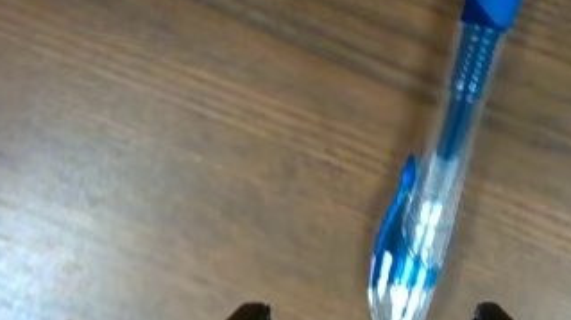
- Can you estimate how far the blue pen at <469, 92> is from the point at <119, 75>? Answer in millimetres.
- 82mm.
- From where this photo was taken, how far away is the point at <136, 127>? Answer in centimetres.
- 14.8cm.
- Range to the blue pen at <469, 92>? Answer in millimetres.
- 119mm.
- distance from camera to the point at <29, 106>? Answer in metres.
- 0.154m.
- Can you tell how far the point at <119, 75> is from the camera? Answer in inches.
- 5.7in.
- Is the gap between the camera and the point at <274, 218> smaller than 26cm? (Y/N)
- Y.
